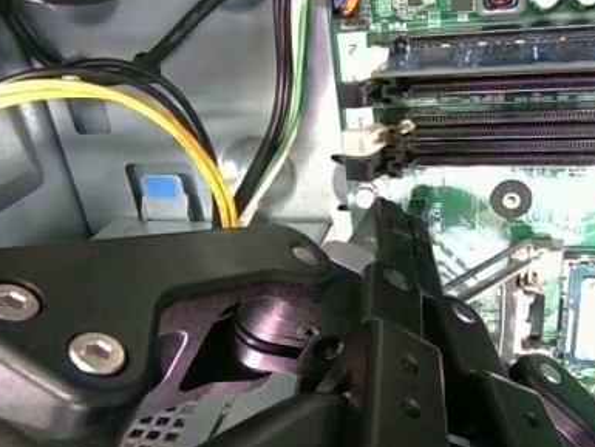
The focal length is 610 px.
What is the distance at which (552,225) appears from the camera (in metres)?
0.176

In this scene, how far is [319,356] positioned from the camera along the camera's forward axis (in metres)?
0.111

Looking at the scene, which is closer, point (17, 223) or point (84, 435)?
point (84, 435)

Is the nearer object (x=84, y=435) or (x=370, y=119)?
(x=84, y=435)

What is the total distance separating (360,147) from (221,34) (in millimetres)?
61

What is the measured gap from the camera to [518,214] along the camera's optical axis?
0.583 feet

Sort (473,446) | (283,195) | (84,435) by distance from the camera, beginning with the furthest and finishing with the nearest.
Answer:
(283,195) → (473,446) → (84,435)

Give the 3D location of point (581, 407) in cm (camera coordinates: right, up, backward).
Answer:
(5.4, -3.5, -10.9)

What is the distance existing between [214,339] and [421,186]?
95 millimetres

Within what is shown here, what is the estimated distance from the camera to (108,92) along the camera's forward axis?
0.139m

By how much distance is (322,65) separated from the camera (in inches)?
7.23

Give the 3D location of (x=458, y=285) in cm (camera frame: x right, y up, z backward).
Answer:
(5.2, -2.0, -19.4)

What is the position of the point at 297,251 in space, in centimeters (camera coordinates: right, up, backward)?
(0.0, -0.5, -11.5)

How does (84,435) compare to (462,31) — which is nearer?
(84,435)

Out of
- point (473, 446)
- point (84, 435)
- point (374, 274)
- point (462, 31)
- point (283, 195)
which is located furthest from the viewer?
point (283, 195)

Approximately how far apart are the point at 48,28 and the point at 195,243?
0.141m

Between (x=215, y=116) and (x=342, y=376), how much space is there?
129 millimetres

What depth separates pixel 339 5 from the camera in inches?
6.11

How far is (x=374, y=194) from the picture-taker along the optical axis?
0.187 m

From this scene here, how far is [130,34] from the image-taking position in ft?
0.663

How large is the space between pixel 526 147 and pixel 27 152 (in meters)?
0.162

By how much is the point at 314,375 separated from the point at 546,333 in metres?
0.113

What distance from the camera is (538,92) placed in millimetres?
157
